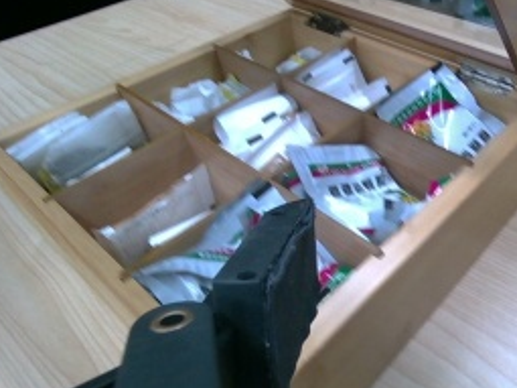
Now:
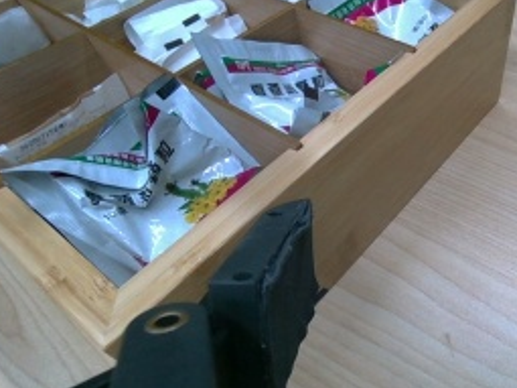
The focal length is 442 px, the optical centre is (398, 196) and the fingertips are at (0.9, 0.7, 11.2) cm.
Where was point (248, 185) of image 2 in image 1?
[339, 289]
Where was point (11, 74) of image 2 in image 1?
[121, 166]
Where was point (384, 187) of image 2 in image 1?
[438, 280]
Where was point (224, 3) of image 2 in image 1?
[295, 100]
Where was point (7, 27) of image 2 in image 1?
[111, 117]
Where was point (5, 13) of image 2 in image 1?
[111, 105]
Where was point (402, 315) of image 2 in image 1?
out of view
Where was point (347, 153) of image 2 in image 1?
[417, 258]
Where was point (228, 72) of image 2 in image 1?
[312, 177]
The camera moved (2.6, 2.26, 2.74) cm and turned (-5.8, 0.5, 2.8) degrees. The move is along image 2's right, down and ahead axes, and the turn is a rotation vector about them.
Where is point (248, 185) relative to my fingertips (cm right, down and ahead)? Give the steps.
Same point in image 1: (339, 289)
Lens distortion: small
Without the rotation = (339, 289) rotated by (5.8, -0.5, -2.8) degrees = (340, 246)
Shift in x = 340 - 248 = 92 px
Pixels from centre = 340 - 398 = -58 px
Depth = (focal length * move right - pixels from centre * move ahead) / shift = (442 * 2.6 - (-58) * 2.74) / 92 = (1149.2 - (-158.92)) / 92 = 1308.12 / 92 = 14.2 cm
Right of the camera = (x - centre x) * depth / focal length = (248 - 398) * 14.2 / 442 = -4.8 cm
Down from the camera = (y - centre y) * depth / focal length = (185 - 196) * 14.2 / 442 = -0.4 cm
From the fingertips = (right, down, depth) - fingertips = (-4.8, -0.4, 14.2) - (0.9, 0.7, 11.2) = (-5.7, -1.1, 3.0) cm
Would the fingertips close on that exact spot? no
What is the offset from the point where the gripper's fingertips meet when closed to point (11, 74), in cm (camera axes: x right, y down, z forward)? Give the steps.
Same point in image 1: (121, 166)
Lens distortion: small
Without the rotation = (121, 166) rotated by (5.8, -0.5, -2.8) degrees = (110, 134)
Shift in x = 110 - 11 = 99 px
Pixels from centre = 110 - 398 = -288 px
Depth = (focal length * move right - pixels from centre * move ahead) / shift = (442 * 2.6 - (-288) * 2.74) / 99 = (1149.2 - (-789.12)) / 99 = 1938.32 / 99 = 19.6 cm
Right of the camera ~ -17.3 cm
Down from the camera ~ -5.5 cm
From the fingertips = (right, down, depth) - fingertips = (-17.3, -5.5, 19.6) - (0.9, 0.7, 11.2) = (-18.2, -6.2, 8.4) cm
Would the fingertips close on that exact spot? no
